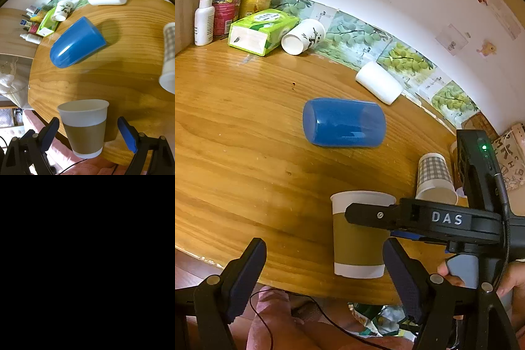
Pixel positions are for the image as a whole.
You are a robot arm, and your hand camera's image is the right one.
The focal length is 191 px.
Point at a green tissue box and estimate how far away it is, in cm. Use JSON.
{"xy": [263, 31], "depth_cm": 23.5}
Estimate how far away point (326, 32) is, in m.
0.377
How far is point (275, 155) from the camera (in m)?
0.230
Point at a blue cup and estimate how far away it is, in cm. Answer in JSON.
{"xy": [344, 126], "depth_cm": 22.0}
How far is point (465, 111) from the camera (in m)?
0.454
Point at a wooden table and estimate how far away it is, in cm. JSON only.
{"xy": [204, 156], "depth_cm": 19.5}
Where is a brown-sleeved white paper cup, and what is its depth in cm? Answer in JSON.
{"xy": [359, 235], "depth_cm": 16.6}
